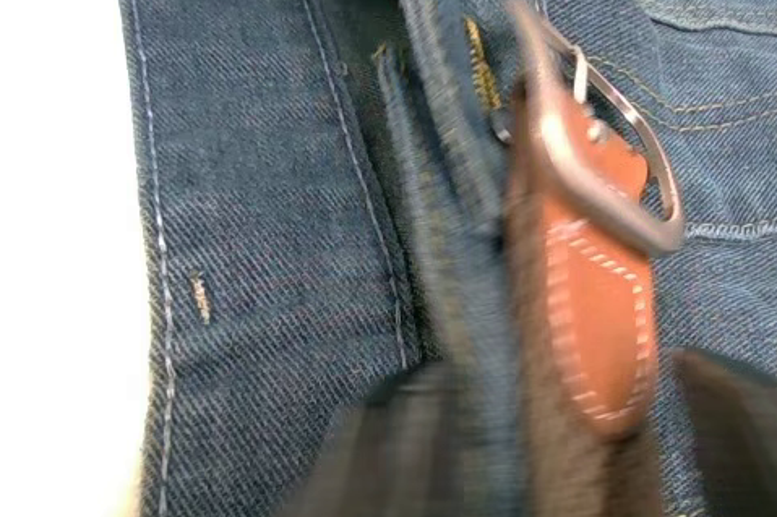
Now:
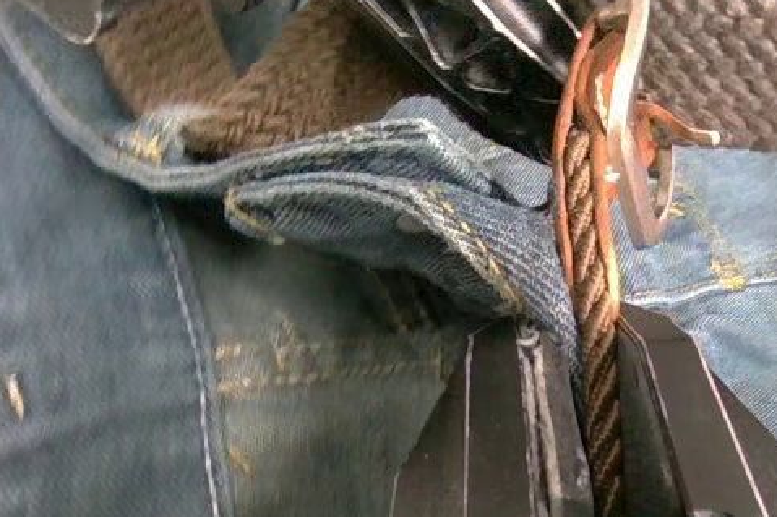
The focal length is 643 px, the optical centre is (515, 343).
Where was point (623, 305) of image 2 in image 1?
moved
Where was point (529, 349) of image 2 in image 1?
moved
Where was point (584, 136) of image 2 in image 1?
moved
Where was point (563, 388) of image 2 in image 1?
moved
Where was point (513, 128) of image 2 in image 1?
moved
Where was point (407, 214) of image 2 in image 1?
moved
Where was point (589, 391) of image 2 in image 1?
moved
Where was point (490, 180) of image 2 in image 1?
moved
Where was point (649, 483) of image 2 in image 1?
on the gripper
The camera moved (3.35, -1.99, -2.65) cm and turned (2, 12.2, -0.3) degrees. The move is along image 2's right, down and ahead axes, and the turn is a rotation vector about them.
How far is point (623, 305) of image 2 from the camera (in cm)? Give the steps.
In image 1: it moved, so can't triangulate
Depth ≈ 8.3 cm
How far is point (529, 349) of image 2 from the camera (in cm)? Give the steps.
In image 1: it moved, so can't triangulate
Depth ≈ 7.6 cm
